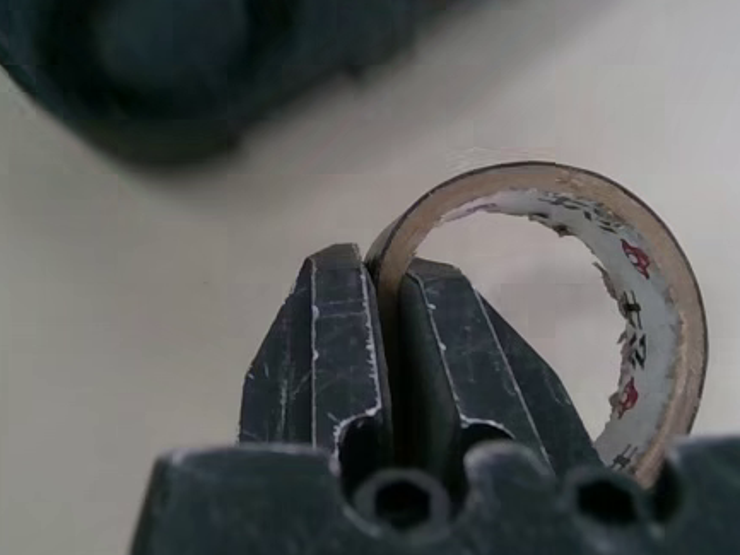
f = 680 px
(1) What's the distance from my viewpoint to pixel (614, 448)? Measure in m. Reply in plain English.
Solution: Pixel (614, 448) sits about 0.109m away.
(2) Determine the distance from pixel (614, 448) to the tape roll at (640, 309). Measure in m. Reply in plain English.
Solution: Estimated: 0.022m.
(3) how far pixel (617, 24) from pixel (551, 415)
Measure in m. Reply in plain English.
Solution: Looks like 0.116m.
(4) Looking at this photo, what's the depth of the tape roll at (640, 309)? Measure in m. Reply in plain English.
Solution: Estimated at 0.109m.
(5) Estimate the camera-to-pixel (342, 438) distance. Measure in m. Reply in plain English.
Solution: I'd estimate 0.061m.
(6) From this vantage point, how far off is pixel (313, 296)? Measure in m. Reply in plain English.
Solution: Somewhere near 0.080m.
